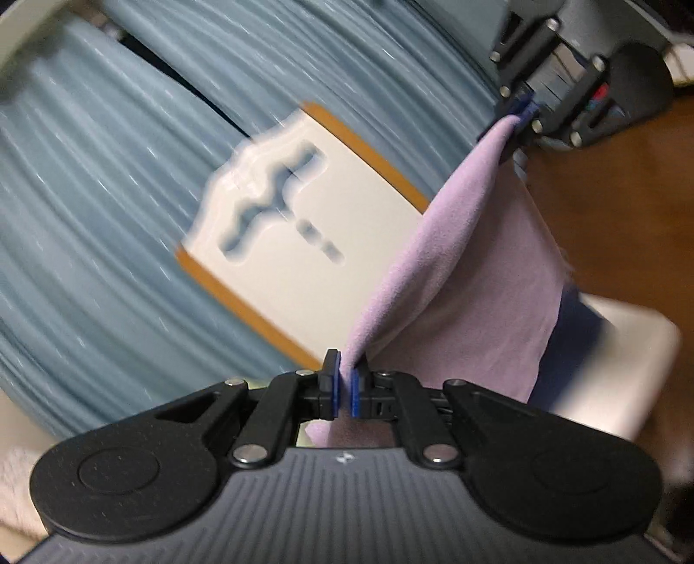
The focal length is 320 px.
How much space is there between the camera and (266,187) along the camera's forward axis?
1.795 feet

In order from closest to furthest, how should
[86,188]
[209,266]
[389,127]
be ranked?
[209,266] → [86,188] → [389,127]

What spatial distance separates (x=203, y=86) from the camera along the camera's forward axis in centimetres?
106.3

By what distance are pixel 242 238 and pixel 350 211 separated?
19.7cm

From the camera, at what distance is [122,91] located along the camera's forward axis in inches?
36.23

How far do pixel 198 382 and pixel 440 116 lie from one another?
1.612 m

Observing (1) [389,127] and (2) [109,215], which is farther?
(1) [389,127]

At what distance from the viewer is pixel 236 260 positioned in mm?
547

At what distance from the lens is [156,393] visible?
1103 mm

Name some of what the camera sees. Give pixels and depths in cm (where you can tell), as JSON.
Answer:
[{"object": "blue ribbed bedspread", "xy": [87, 217], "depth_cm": 94.4}, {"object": "lilac cloth", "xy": [469, 243]}]

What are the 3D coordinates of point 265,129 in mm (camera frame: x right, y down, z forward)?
(-337, -619, 1186)

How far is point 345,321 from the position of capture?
590 mm

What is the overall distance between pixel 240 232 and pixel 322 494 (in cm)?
54.5

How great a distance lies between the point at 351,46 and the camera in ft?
4.297

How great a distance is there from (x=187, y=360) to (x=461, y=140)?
1.582 metres

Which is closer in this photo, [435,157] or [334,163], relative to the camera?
[334,163]

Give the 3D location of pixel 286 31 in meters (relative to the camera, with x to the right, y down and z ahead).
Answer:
(-0.290, -1.165, 1.160)

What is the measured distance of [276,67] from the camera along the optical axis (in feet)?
3.811
